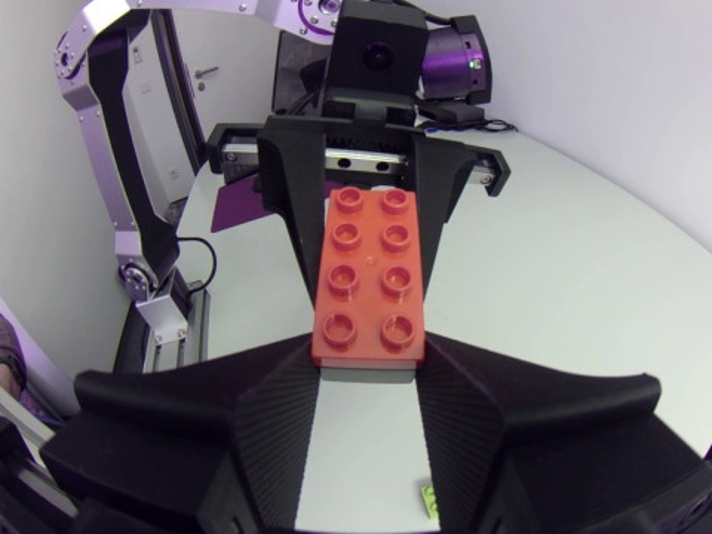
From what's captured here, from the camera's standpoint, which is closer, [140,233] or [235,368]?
[235,368]

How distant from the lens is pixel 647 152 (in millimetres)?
471

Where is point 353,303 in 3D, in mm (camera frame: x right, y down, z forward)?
(-1, 12, 108)

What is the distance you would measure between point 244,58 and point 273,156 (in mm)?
2516

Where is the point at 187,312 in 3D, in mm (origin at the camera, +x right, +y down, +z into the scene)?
(-235, 65, 428)

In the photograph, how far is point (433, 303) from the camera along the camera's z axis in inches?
17.16

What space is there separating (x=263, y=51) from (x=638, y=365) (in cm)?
263.3

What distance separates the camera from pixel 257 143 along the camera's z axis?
0.455ft

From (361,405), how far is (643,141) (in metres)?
0.722

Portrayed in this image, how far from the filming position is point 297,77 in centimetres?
113.6

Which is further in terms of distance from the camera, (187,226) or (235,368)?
(187,226)

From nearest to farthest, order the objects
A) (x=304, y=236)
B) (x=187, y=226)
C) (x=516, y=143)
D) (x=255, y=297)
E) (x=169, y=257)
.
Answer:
(x=304, y=236) < (x=169, y=257) < (x=255, y=297) < (x=187, y=226) < (x=516, y=143)

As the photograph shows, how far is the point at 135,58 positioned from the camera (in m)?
1.813

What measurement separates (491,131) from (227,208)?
0.772m

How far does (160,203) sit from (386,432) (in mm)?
2868

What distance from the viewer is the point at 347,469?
0.285 metres

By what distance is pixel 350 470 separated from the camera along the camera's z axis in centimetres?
28.4

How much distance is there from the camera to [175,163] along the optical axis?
2.479m

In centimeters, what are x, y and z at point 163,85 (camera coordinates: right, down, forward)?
(-152.1, -138.1, 204.0)

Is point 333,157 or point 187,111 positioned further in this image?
point 187,111

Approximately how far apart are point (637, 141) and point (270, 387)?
0.789m

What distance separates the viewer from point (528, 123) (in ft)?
2.697

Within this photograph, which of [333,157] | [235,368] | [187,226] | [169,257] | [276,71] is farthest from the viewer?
[276,71]
